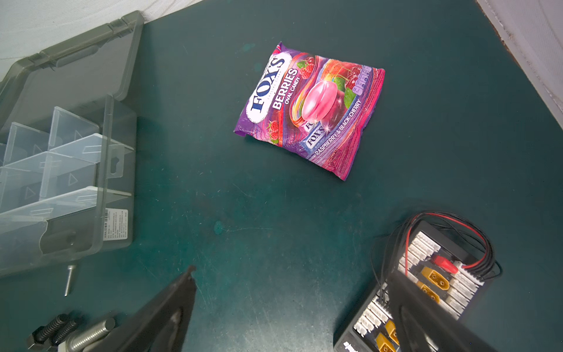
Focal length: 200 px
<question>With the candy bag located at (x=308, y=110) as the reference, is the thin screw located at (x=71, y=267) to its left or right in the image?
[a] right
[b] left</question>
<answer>b</answer>
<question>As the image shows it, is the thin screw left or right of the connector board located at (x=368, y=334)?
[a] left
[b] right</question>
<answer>a</answer>
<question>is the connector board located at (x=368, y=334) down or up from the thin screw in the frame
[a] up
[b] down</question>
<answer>b</answer>
